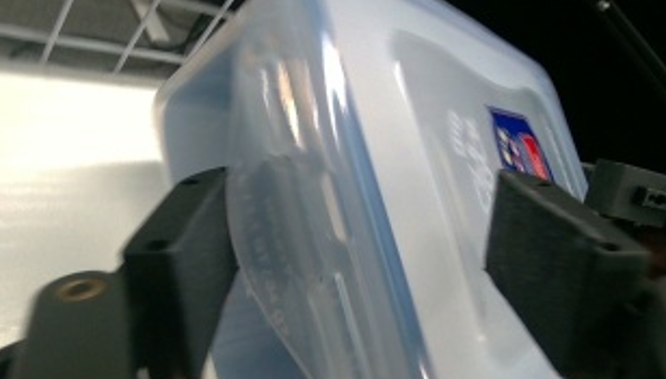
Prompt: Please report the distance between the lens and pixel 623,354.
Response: Approx. 7.3 cm

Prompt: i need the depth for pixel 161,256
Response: Approx. 7.4 cm

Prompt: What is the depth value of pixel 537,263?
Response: Approx. 9.2 cm

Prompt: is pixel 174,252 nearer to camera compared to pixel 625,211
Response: Yes

